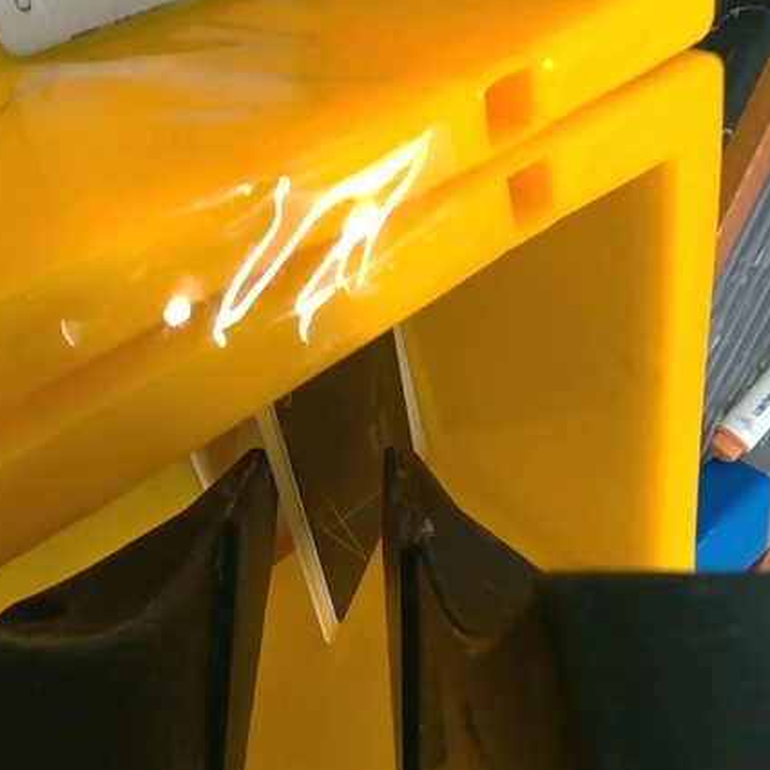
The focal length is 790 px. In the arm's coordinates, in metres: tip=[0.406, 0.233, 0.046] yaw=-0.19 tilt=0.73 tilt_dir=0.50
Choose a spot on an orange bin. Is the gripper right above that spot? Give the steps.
Orange bin: at (49, 290)
Where the gripper would land: (307, 449)
Offset right in the image ≈ -0.053 m
Offset up in the image ≈ 0.057 m
Image right, in the arm's axes = (cos(yaw), sin(yaw)) = (cos(-0.19), sin(-0.19)) = (0.982, -0.189)
Image up, in the arm's axes = (-sin(yaw), cos(yaw)) = (0.189, 0.982)
Move = offset right · image right + offset up · image up = -0.053 · (0.982, -0.189) + 0.057 · (0.189, 0.982) = (-0.041, 0.066) m
New position = tip + move = (0.406, 0.233) + (-0.041, 0.066) = (0.365, 0.299) m
Distance to move = √((-0.041)² + 0.066²) = 0.078 m
Lined up (within 0.02 m)? 0.078 ≥ 0.02, so no
